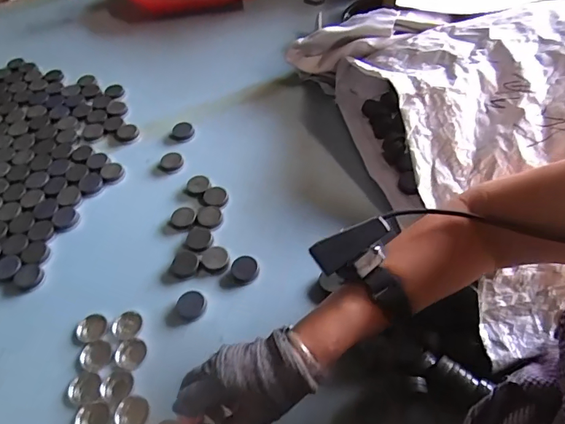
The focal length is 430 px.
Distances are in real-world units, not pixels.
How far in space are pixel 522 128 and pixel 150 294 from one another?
49.2cm

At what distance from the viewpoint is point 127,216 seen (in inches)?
24.08

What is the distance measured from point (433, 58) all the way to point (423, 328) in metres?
0.362

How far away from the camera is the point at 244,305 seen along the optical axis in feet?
1.660

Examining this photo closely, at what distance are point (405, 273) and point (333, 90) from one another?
44.6cm

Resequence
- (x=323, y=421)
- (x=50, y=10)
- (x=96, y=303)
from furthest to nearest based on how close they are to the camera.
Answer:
1. (x=50, y=10)
2. (x=96, y=303)
3. (x=323, y=421)

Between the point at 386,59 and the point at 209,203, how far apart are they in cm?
33.0

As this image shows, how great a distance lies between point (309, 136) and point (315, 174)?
7.7cm

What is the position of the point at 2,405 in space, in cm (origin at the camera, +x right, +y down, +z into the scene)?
(-29.3, 20.3, 45.5)

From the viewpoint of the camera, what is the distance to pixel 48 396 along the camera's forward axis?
1.502ft

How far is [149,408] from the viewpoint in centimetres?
44.2

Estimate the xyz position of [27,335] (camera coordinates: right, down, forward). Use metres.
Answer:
(-0.296, 0.144, 0.505)

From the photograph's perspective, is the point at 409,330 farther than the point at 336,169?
No

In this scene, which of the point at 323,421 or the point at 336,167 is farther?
the point at 336,167

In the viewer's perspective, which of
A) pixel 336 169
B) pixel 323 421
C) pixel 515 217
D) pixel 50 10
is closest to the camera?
pixel 515 217

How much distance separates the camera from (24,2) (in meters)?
1.062

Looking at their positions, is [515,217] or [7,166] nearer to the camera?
[515,217]

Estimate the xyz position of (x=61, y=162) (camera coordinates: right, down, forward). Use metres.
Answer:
(-0.340, -0.076, 0.668)

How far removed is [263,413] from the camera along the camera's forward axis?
0.350 meters

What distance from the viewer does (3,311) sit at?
1.718ft

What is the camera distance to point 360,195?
583 millimetres

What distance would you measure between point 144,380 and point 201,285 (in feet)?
0.396

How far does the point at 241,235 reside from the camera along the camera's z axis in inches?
22.02
